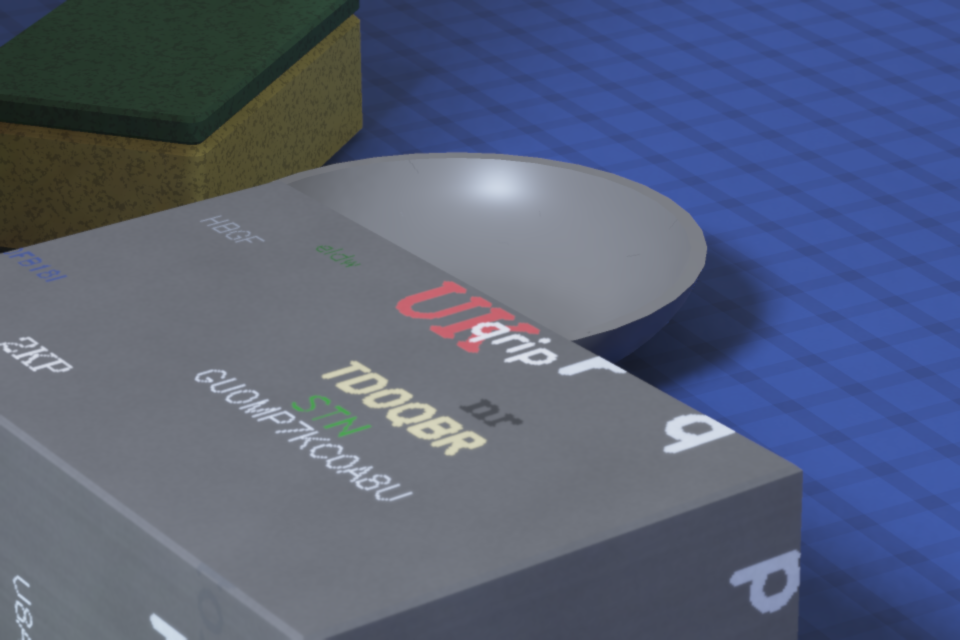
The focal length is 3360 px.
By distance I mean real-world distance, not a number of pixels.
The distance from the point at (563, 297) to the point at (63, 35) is 12.6 centimetres.
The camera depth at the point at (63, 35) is 69.5 centimetres.
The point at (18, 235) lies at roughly 67.4 centimetres from the camera.
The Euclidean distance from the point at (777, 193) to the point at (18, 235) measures 15.8 centimetres.
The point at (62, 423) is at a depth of 45.7 centimetres.
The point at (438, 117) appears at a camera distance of 74.7 centimetres.
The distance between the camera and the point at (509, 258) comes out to 65.7 centimetres.
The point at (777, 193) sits 70.4 centimetres from the camera.
